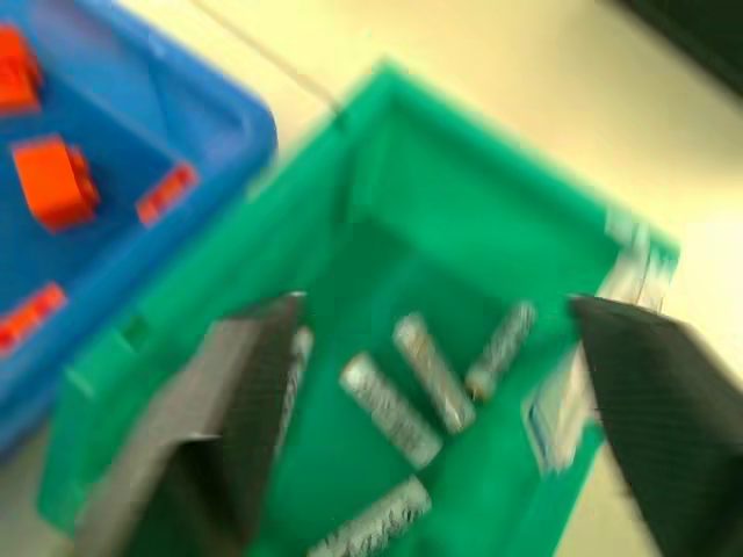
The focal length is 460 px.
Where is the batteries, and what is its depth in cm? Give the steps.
Pixel: (389, 409)
Edge pixels: (348, 362), (431, 459)
Size in the image = sqrt((431 - 348)^2 + (459 - 362)^2) = 128 px
Real size: about 5.3 cm
Depth = focal length * real size / size in the image = 460 * 5.3 / 128 = 19.0 cm
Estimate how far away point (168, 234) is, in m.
0.16
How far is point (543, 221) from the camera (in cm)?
17.8
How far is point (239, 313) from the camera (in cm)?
7.8
